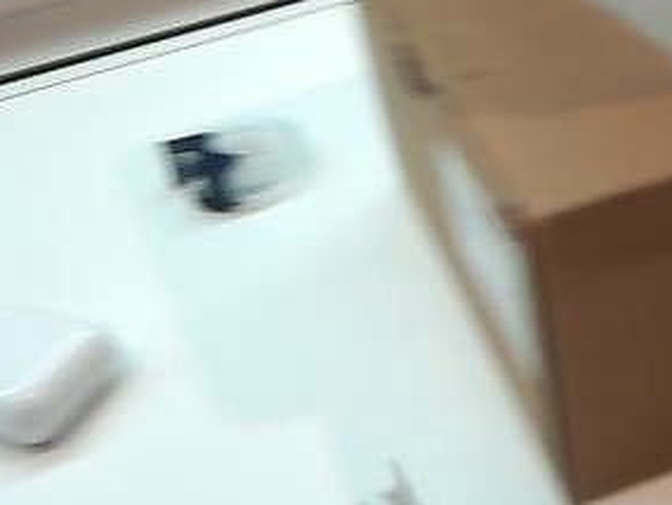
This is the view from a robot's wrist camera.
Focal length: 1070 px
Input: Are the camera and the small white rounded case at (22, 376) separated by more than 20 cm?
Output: Yes
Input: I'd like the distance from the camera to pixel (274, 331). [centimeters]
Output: 35.5 cm
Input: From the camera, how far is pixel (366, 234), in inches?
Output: 15.2 in
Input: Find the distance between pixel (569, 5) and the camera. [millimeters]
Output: 304 mm
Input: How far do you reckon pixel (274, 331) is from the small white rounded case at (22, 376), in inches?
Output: 2.9 in
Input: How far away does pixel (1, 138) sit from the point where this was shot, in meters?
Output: 0.502 m
